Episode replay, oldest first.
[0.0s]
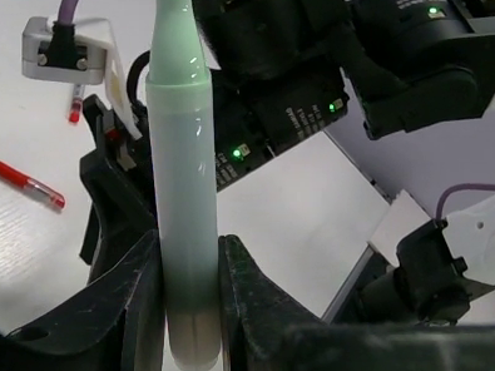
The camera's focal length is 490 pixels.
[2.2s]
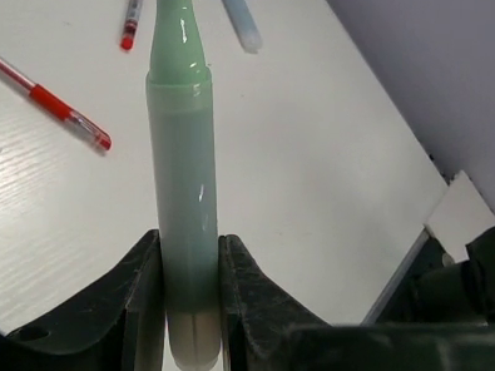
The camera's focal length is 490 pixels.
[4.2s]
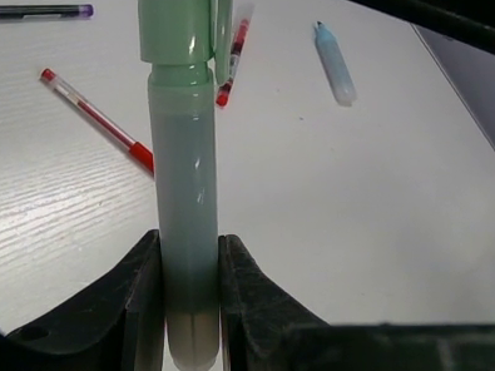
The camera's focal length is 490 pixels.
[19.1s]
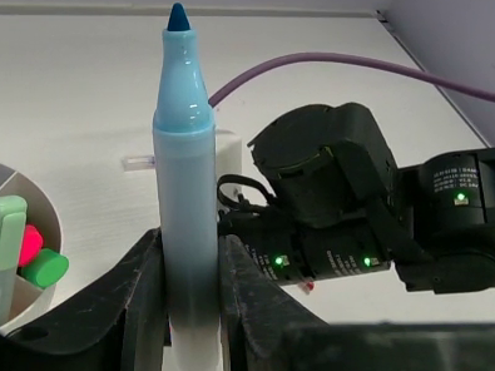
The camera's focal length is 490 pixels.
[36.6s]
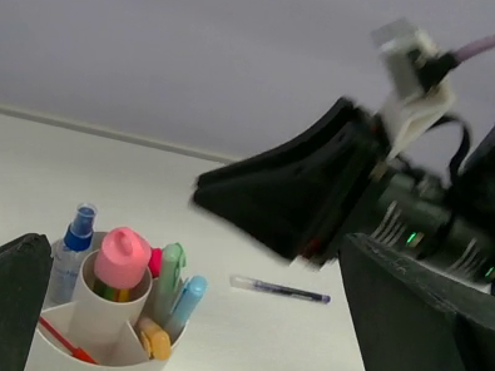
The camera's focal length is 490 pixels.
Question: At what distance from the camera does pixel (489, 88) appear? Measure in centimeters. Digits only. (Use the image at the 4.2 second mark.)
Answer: 70.9

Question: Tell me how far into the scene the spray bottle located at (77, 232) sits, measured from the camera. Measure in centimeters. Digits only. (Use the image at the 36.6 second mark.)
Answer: 41.0

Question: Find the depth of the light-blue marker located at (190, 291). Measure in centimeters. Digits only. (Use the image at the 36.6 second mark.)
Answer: 39.8

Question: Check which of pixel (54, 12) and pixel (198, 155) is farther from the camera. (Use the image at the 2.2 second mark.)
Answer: pixel (54, 12)

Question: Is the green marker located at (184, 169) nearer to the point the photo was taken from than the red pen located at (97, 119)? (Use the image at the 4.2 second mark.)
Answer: Yes

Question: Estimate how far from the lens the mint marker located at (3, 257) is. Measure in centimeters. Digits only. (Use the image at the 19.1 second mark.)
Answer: 27.9

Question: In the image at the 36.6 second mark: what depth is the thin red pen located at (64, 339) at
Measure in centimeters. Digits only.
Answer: 40.0

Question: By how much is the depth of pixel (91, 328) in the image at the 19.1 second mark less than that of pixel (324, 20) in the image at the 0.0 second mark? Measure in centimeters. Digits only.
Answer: 15.7

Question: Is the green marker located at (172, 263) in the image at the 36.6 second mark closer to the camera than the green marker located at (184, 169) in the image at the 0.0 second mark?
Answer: No

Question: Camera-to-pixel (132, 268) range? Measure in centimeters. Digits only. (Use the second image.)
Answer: 10.9

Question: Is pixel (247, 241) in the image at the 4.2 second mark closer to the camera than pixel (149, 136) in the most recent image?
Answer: Yes

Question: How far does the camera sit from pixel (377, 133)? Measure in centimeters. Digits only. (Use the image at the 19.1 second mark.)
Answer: 29.4

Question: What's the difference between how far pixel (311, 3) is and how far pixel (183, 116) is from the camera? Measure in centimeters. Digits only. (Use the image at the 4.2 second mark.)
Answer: 48.2

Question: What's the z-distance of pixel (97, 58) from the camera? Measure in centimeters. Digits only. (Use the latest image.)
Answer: 71.6

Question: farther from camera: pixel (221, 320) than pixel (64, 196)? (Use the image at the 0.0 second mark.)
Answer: No

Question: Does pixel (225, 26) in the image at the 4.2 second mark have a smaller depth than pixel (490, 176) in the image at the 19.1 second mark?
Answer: Yes

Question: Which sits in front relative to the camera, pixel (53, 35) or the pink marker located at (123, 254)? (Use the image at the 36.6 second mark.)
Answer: pink marker located at (123, 254)

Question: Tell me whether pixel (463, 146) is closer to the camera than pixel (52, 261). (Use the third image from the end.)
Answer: No

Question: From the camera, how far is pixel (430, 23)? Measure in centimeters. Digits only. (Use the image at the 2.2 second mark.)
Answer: 69.6

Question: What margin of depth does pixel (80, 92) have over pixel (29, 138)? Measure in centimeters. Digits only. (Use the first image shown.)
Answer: 6.5

